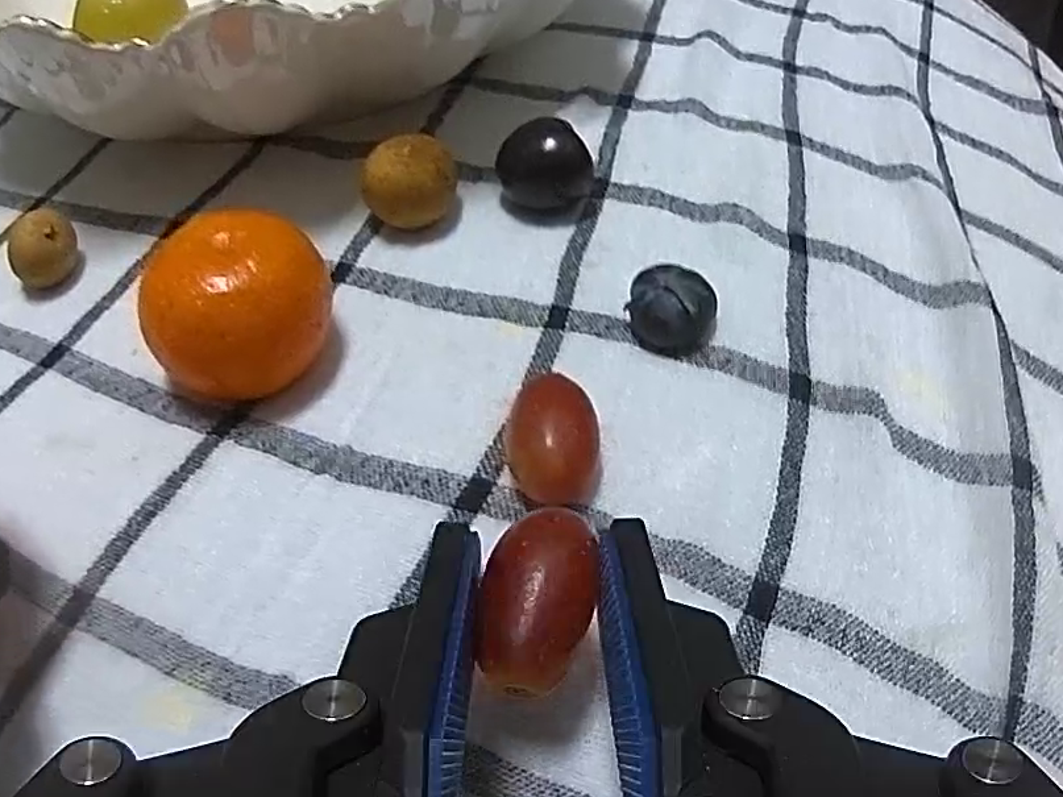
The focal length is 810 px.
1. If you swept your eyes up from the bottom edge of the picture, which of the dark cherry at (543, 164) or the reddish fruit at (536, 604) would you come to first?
The reddish fruit
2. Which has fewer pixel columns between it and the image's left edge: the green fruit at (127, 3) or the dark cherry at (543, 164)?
The green fruit
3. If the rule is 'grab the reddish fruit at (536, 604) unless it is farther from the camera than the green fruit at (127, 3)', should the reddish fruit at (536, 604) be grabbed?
Yes
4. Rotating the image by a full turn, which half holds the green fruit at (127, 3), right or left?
Left
